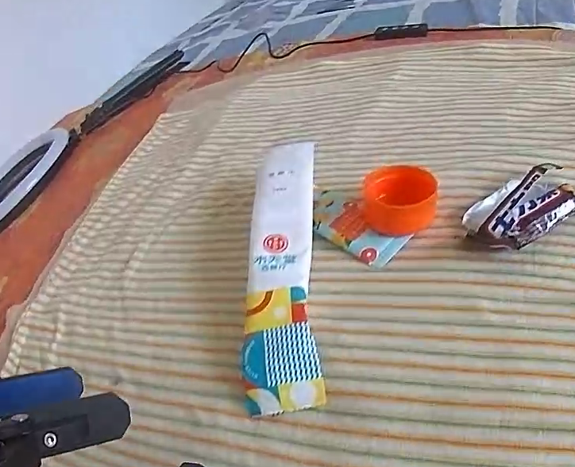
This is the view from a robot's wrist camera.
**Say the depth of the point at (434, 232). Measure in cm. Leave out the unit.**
28.7

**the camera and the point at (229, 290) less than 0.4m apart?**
Yes.

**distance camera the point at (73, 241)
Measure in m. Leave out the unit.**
0.461

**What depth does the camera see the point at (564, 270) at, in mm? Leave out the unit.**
234

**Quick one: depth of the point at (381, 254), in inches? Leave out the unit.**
11.3

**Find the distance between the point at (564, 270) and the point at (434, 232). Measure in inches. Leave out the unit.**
3.2

